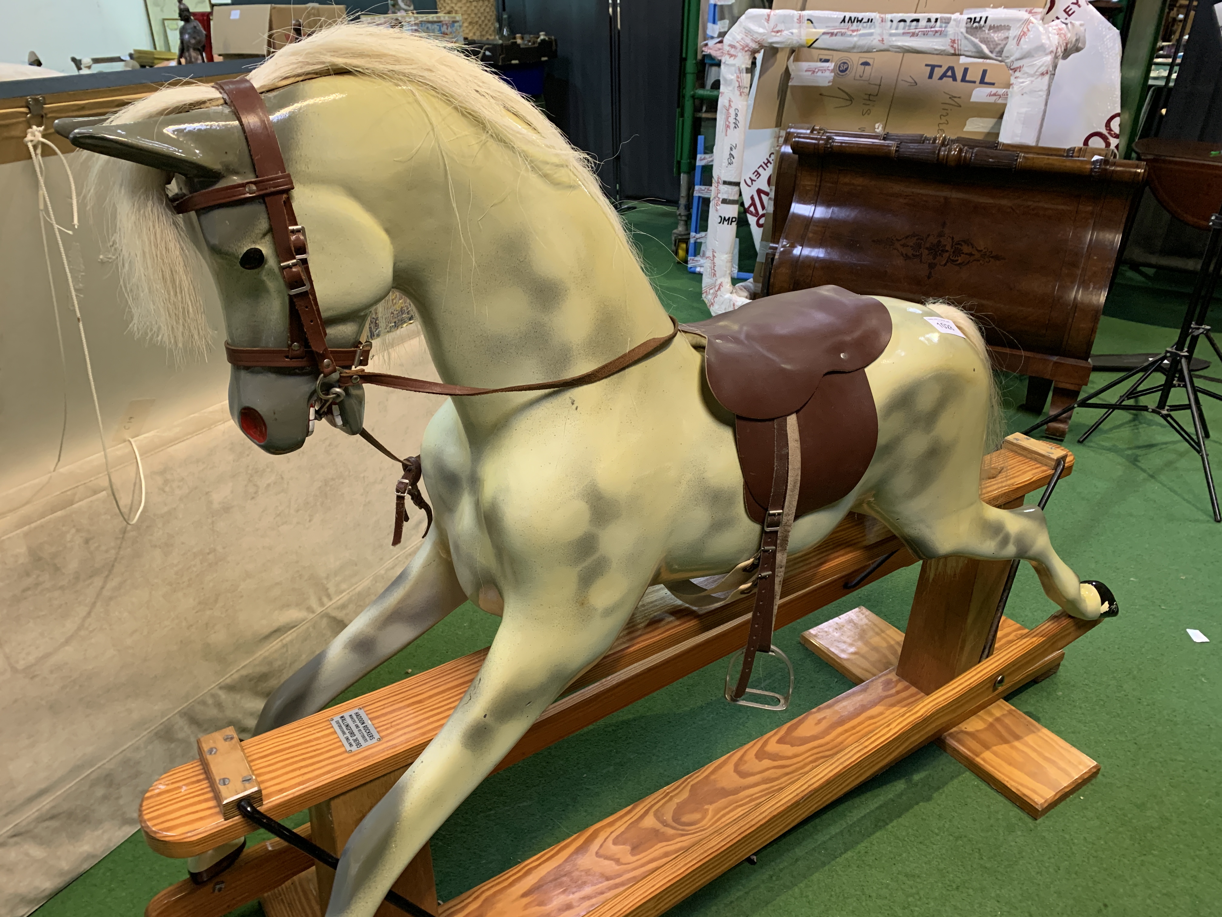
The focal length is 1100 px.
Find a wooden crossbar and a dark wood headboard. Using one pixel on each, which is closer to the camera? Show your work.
Wooden crossbar: at (434, 691), depth ≈ 118.0 cm
Dark wood headboard: at (962, 236), depth ≈ 258.2 cm
Depths: 118.0 < 258.2
Answer: wooden crossbar
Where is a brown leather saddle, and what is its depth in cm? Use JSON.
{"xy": [793, 422], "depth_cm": 118.2}
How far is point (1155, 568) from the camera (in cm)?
217.6
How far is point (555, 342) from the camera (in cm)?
102.1
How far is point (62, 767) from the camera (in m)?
1.483
